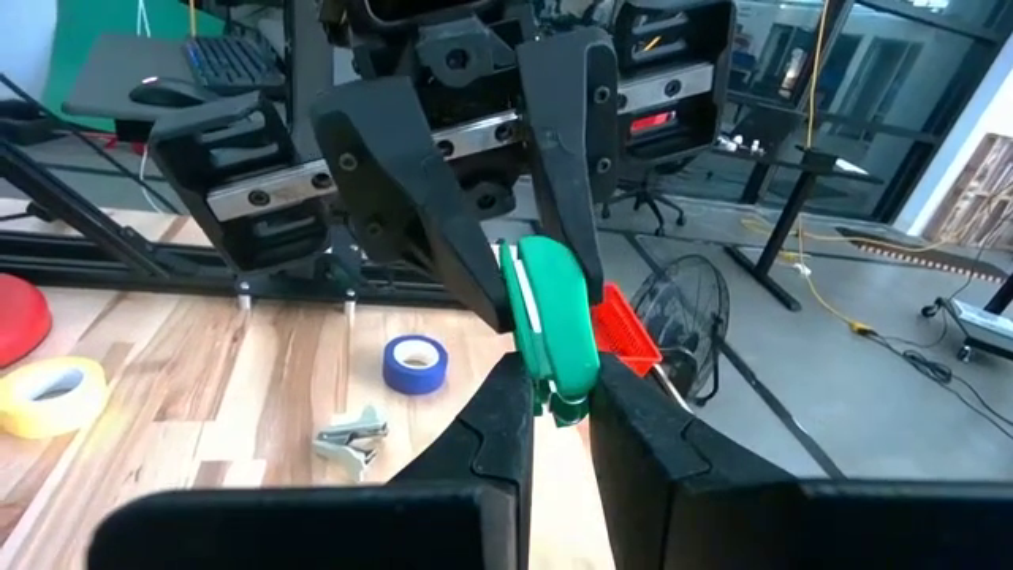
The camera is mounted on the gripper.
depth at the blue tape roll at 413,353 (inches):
19.8
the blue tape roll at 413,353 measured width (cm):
5.9
